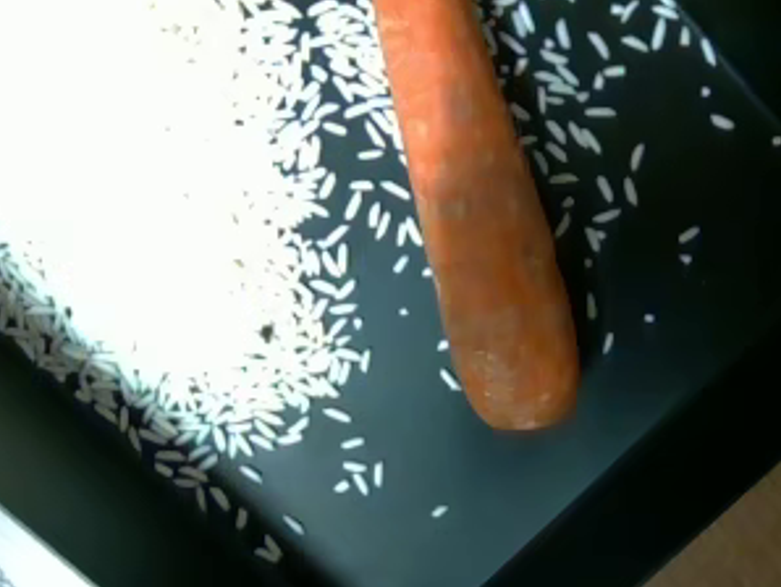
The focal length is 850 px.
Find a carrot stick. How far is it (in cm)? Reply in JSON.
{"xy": [507, 318], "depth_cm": 18.2}
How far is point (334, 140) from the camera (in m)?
0.20
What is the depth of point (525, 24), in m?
0.19
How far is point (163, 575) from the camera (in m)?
0.19
